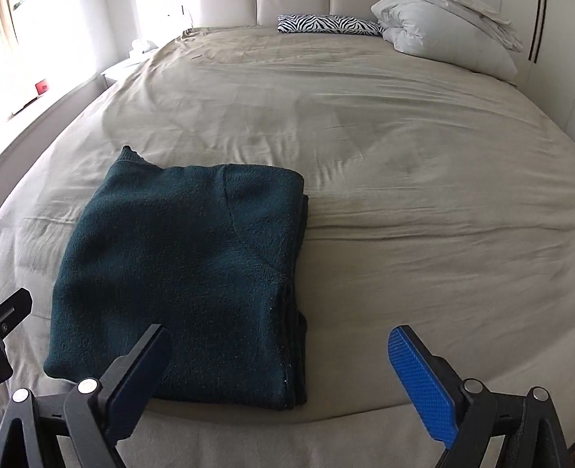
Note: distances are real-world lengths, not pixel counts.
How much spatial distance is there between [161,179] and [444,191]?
416mm

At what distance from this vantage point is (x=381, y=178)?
15.94 inches

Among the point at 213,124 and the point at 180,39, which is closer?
the point at 213,124

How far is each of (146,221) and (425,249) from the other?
0.327 metres

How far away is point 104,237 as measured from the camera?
0.243 m

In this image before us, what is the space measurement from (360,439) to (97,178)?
0.579m

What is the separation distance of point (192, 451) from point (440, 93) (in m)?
0.958

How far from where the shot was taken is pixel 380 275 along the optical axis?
0.302 metres

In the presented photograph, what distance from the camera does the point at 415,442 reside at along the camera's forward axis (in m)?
0.178

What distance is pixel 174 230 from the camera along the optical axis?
0.268 meters

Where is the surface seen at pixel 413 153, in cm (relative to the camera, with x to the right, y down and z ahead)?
(22.8, -14.9, 45.4)

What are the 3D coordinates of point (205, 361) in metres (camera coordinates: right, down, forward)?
(-0.065, 0.100, 0.197)

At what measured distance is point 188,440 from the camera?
18.8 centimetres

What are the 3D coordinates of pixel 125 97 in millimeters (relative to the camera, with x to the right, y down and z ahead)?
(-512, -446, 704)

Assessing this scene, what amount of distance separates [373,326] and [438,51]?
1.193 metres

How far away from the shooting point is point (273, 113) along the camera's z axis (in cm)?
54.6

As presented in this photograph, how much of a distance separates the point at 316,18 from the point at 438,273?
156.4 centimetres

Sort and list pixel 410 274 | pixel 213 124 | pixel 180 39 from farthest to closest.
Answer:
pixel 180 39, pixel 213 124, pixel 410 274

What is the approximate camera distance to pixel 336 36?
3.859 feet

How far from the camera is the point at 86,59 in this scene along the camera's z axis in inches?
53.32

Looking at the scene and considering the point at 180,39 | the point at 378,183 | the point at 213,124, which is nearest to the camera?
the point at 378,183

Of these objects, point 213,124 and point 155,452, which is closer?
point 155,452

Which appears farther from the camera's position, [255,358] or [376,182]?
[376,182]
